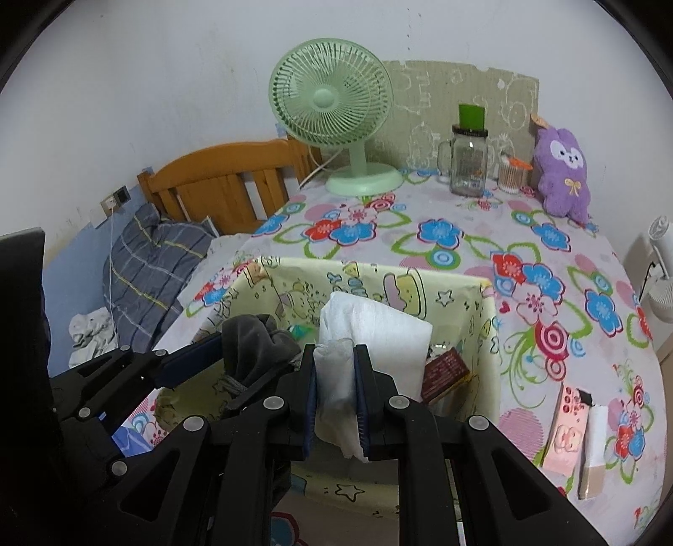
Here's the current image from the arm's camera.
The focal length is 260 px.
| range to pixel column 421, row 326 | 0.155 metres |
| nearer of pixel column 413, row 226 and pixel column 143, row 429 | pixel column 143, row 429 |
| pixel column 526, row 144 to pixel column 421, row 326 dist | 0.595 metres |
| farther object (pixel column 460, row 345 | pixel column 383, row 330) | pixel column 460, row 345 |
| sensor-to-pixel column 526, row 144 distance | 0.411 metres |
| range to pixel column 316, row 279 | 0.209 metres |
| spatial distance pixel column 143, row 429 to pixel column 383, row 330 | 0.278 metres |
